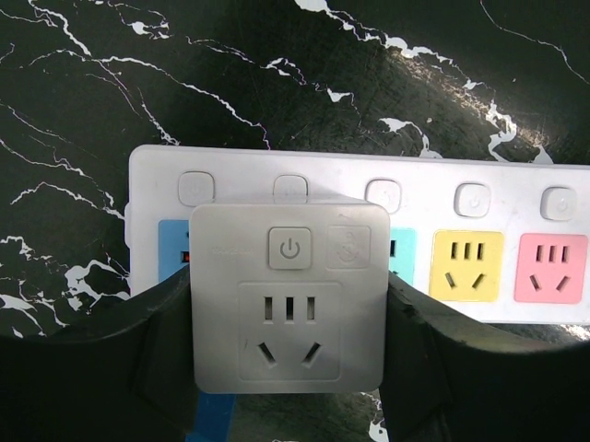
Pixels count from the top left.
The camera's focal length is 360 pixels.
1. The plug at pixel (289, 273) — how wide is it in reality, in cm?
Roughly 5.8 centimetres.
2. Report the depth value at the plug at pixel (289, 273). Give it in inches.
Around 4.2 inches.
